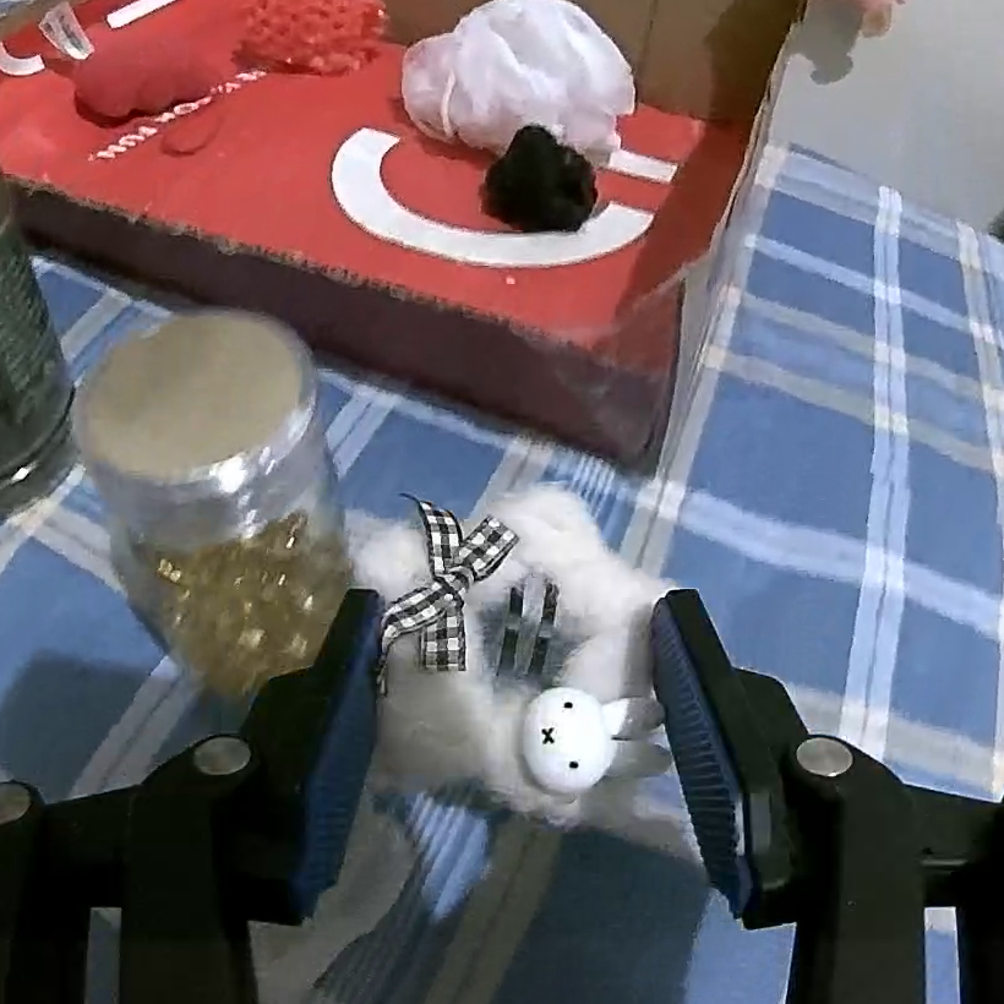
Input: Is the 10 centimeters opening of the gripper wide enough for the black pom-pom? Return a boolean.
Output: True
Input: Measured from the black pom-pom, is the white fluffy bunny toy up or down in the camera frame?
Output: Down.
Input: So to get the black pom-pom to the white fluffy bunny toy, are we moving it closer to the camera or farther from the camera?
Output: Closer.
